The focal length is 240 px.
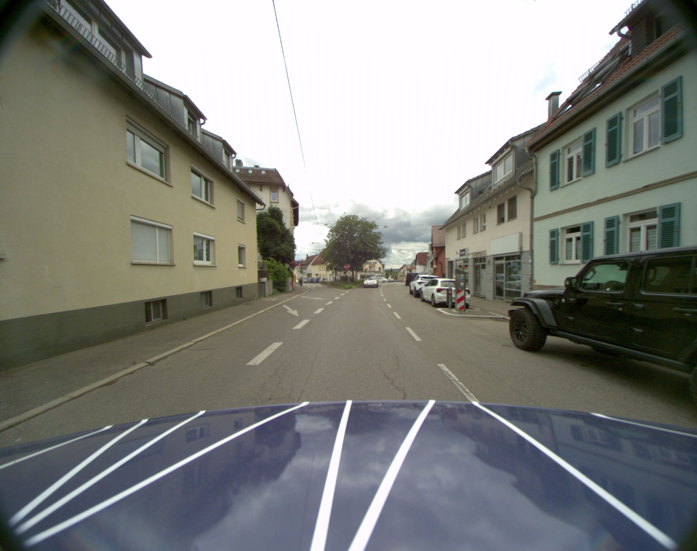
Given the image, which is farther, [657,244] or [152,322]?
[152,322]

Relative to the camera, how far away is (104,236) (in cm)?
631

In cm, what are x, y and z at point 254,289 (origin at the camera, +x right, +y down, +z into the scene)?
(-671, 80, 1723)

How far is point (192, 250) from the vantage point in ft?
33.0

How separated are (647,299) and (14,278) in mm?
10070

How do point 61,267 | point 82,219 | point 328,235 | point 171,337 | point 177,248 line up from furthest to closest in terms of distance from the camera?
1. point 328,235
2. point 177,248
3. point 171,337
4. point 82,219
5. point 61,267

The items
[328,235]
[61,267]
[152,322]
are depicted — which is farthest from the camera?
[328,235]

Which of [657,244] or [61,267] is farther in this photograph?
[657,244]

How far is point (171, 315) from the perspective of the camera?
8747 millimetres

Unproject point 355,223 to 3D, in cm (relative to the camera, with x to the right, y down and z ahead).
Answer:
(87, -807, 3631)

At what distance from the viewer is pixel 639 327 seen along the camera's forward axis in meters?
3.02

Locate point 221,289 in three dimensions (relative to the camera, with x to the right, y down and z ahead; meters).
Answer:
(-6.54, 0.55, 12.50)

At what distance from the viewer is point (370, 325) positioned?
27.7ft

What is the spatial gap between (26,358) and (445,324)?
10195 millimetres

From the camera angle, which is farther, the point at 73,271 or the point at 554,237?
the point at 554,237

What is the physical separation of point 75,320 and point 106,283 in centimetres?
113

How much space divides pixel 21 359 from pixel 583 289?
10043 millimetres

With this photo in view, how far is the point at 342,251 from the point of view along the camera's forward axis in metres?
36.6

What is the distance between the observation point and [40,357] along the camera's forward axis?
4.90 m

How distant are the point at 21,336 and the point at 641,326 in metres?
9.97

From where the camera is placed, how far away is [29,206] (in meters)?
4.76

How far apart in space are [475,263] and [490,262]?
258 centimetres

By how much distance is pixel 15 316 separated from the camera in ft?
14.9
